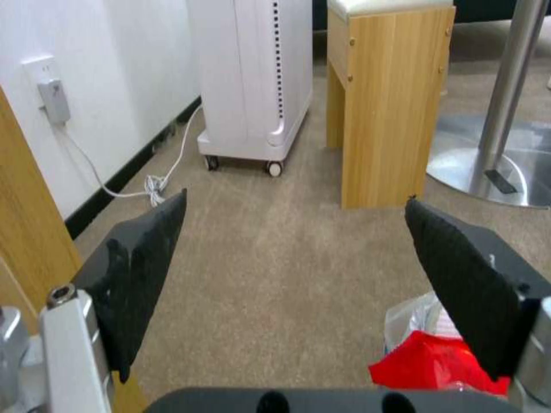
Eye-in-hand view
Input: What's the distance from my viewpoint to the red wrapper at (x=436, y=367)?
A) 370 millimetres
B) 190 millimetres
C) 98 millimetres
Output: B) 190 millimetres
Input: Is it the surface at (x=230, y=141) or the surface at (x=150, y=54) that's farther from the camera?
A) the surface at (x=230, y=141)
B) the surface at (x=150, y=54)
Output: B) the surface at (x=150, y=54)
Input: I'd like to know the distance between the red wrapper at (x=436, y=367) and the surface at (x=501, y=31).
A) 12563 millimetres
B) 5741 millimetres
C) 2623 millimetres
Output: C) 2623 millimetres
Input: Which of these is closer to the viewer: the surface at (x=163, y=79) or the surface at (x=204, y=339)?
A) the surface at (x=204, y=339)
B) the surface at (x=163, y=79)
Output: A) the surface at (x=204, y=339)
